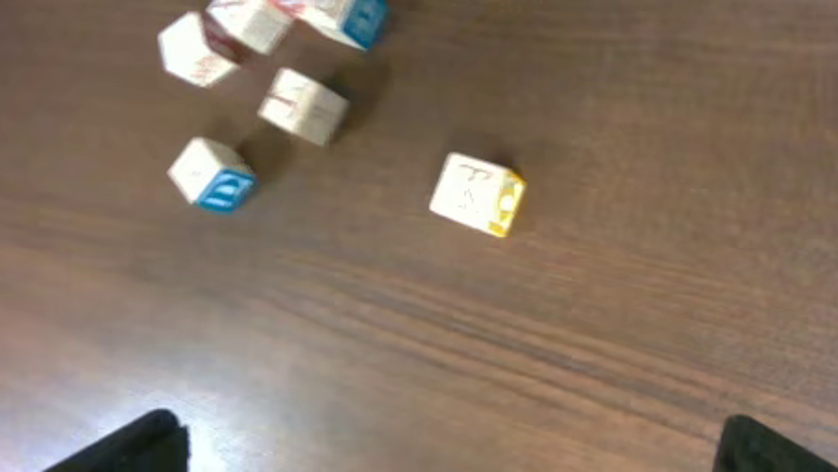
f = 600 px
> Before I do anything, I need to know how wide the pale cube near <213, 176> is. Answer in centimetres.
5 centimetres
